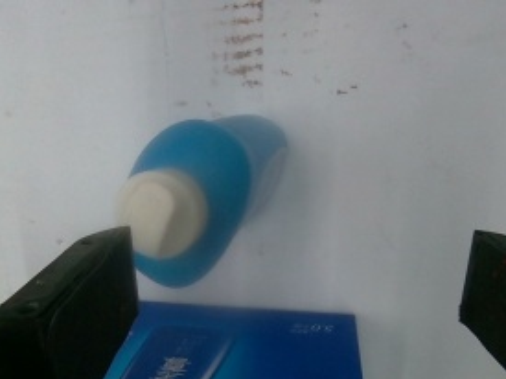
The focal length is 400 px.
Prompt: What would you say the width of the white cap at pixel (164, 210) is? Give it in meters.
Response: 0.031 meters

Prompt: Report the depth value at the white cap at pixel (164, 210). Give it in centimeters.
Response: 13.6 centimeters

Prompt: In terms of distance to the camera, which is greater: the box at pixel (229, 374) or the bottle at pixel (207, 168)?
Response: the box

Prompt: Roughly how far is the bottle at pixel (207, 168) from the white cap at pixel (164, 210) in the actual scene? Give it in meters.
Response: 0.032 meters

